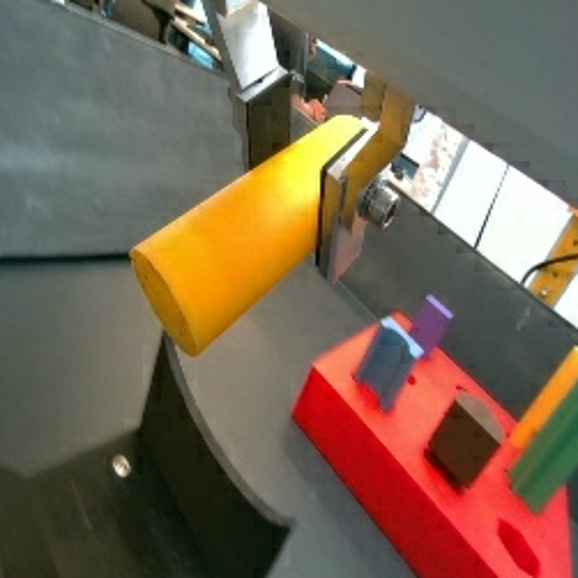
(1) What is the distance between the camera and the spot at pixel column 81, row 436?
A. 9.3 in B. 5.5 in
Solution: A
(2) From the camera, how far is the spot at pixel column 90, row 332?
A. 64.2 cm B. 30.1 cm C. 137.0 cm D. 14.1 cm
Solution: B
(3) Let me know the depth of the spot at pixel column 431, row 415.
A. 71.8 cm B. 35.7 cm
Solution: B
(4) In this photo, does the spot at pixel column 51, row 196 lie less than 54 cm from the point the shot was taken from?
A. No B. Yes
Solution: B
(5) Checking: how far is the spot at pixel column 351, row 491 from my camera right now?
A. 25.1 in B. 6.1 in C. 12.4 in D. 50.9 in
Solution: C
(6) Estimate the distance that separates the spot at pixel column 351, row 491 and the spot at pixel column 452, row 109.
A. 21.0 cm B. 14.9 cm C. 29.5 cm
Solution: C
